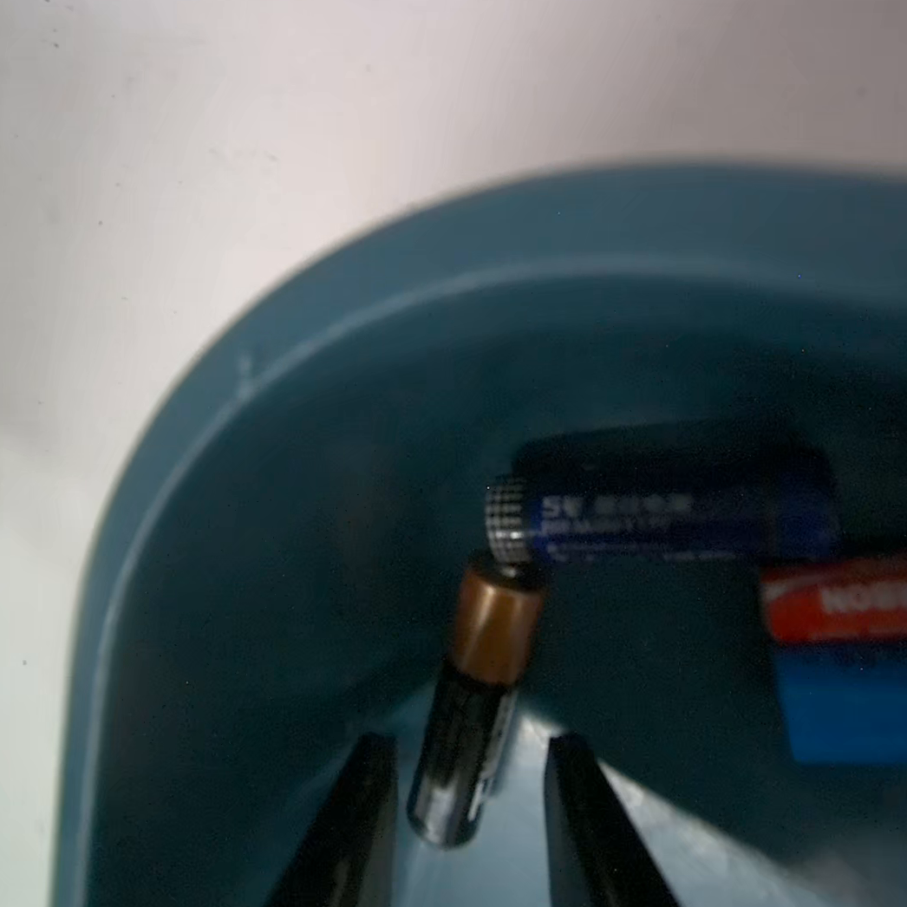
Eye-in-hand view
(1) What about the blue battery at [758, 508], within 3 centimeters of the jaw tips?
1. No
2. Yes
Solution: 1
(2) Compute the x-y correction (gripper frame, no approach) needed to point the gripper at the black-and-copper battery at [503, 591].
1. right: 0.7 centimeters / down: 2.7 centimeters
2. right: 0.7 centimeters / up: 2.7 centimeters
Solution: 2
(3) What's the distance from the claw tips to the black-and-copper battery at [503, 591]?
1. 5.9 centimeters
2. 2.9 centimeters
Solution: 2
